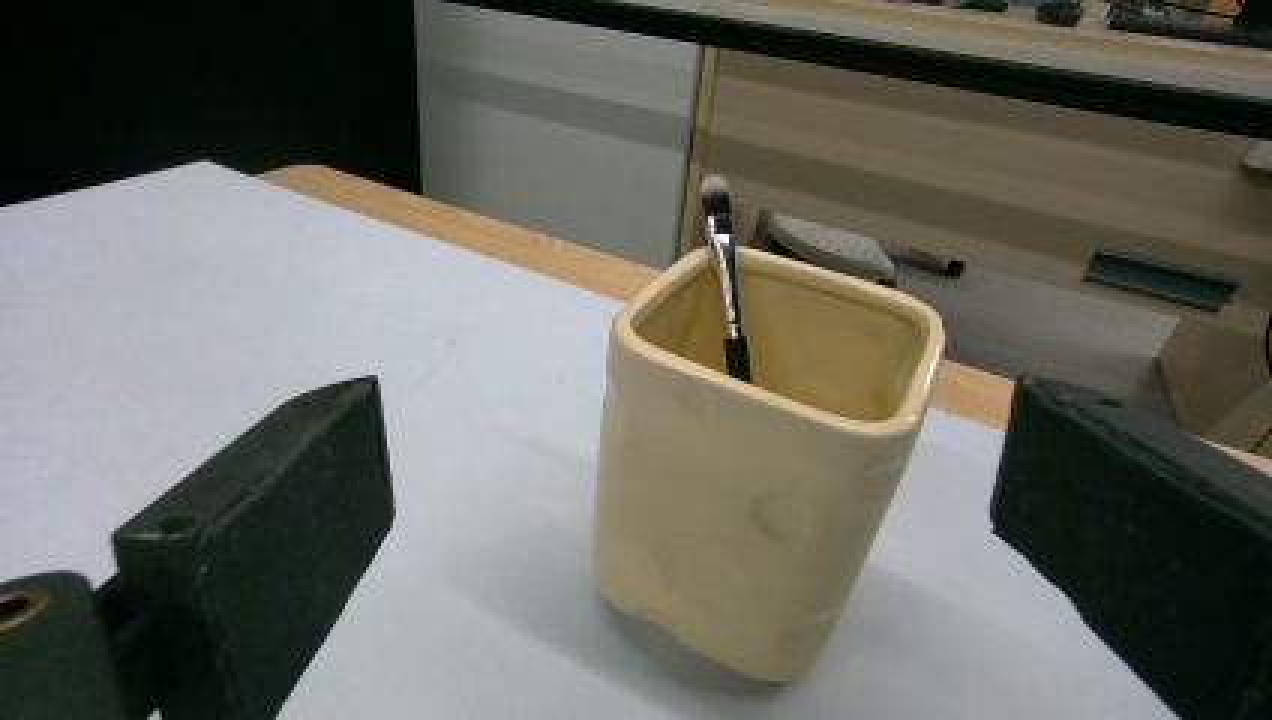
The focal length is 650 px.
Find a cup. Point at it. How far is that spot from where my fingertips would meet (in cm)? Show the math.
Where the fingertips would meet: at (686, 397), depth: about 11.2 cm
Cup: at (748, 469), depth: about 16.0 cm
Forward = object depth - fingertip depth = 16.0 - 11.2 = 4.8 cm
Right of the fingertips: about 1.9 cm
Down from the fingertips: about 2.0 cm
Distance = sqrt(forward^2 + right^2 + down^2) = sqrt(4.8^2 + 1.9^2 + 2.0^2) = 5.5 cm
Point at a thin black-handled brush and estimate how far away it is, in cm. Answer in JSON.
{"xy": [718, 211], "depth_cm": 21.1}
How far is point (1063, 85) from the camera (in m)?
0.817
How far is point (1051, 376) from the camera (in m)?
1.566
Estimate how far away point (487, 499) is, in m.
0.262
